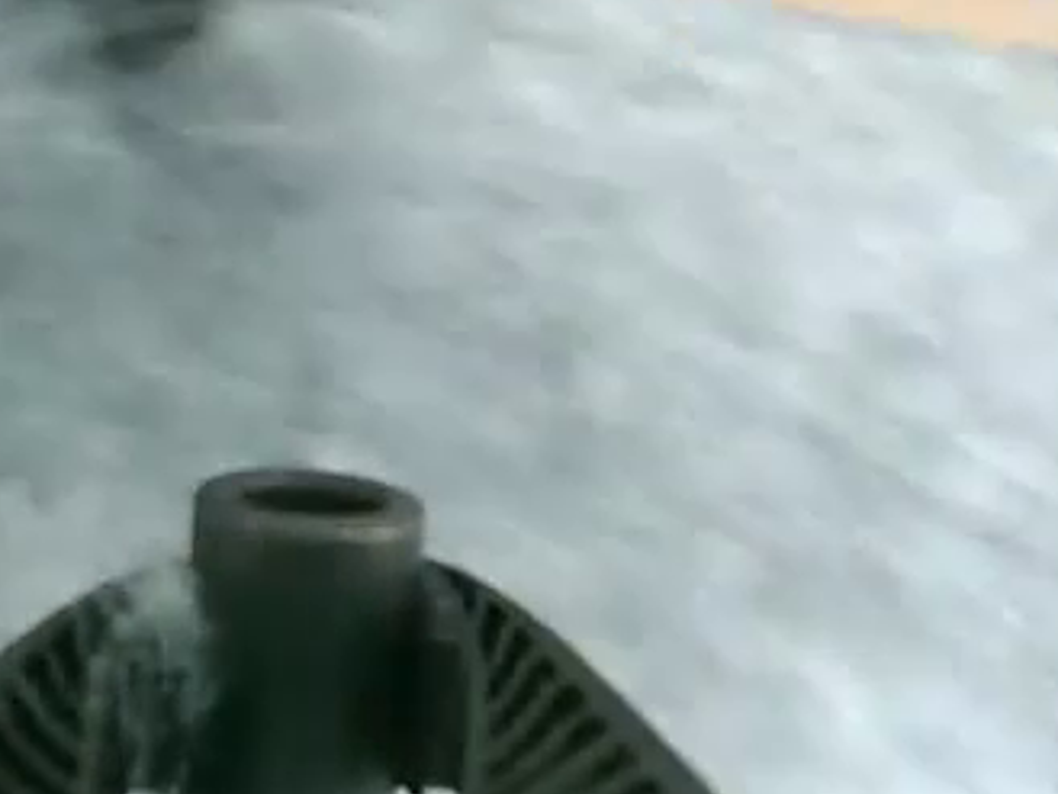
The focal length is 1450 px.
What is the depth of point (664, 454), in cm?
19.7
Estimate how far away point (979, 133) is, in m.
0.203
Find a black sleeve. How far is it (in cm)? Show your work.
Position in the image: (297, 718)
Edges: (202, 707), (436, 724)
Size in pixels = √((436 − 202)² + (724 − 707)²) = 235 px
Real size ≈ 1.9 cm
Depth = focal length × real size ÷ size in pixels = 1450 × 1.9 ÷ 235 = 11.7 cm
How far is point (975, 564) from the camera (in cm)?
19.4
